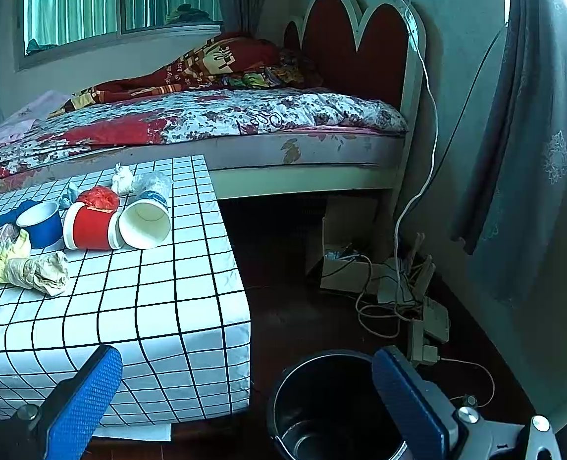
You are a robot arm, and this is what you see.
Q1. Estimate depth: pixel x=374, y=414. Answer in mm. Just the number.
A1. 489

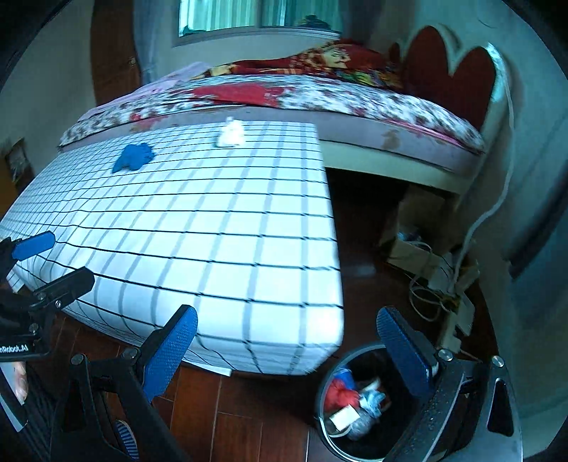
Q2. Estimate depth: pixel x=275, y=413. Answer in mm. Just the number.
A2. 429

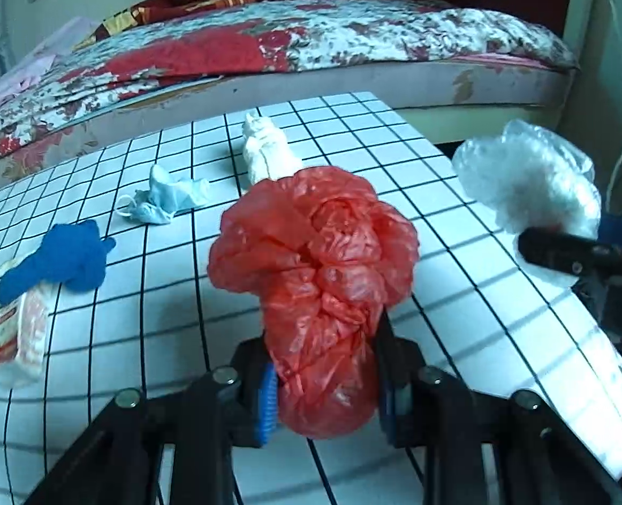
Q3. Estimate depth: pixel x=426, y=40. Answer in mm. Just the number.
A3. 468

